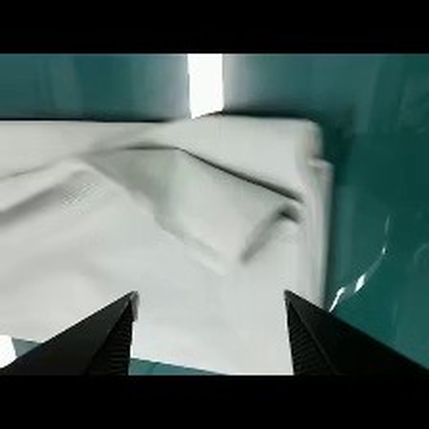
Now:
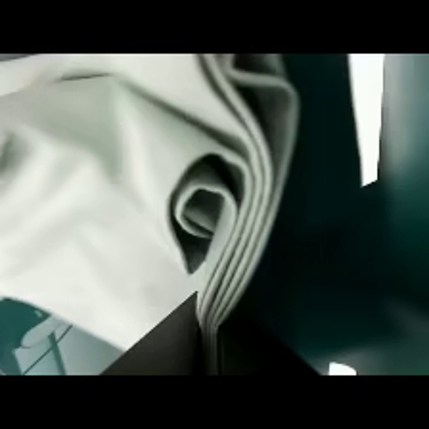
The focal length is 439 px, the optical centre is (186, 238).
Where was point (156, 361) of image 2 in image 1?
on the gripper
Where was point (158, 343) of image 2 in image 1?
on the gripper
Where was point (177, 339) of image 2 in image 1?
on the gripper
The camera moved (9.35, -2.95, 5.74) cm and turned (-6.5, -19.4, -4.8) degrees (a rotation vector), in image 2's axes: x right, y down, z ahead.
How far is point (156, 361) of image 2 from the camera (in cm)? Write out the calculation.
Same point in image 1: it moves with the camera, so can't triangulate
Depth by eye ≈ 11.1 cm
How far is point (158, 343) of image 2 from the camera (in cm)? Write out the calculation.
Same point in image 1: it moves with the camera, so can't triangulate
Depth by eye ≈ 12.1 cm
